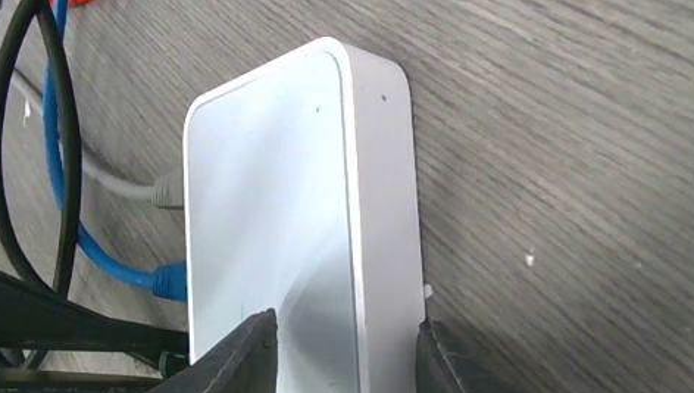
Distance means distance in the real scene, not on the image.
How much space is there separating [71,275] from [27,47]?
147 mm

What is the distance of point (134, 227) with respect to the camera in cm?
25.3

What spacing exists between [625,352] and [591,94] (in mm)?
51

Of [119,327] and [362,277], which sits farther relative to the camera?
[119,327]

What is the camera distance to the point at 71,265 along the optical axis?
0.872 feet

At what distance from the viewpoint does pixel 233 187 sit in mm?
175

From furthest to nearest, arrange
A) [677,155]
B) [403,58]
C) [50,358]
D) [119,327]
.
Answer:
[50,358] > [119,327] > [403,58] > [677,155]

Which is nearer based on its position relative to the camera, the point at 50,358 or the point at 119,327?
the point at 119,327

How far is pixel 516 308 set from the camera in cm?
13.6

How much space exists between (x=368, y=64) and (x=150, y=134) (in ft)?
0.422

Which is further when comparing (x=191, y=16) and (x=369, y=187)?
(x=191, y=16)

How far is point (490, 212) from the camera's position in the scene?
0.470 feet

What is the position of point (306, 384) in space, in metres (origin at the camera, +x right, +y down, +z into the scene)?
(-0.010, 0.044, 0.146)

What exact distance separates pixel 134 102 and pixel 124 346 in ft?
0.359

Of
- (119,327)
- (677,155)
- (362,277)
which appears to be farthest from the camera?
(119,327)

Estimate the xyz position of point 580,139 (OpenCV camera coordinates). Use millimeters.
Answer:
(47, -11, 131)

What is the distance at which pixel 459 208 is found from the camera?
0.149m

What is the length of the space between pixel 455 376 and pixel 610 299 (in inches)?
1.61

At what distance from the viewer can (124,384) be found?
0.191 metres

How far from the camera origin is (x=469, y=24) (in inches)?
6.00

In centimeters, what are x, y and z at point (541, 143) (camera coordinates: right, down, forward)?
(4.1, -1.1, 13.6)

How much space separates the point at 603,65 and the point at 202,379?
97 millimetres

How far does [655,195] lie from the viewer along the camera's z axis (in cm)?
11.9
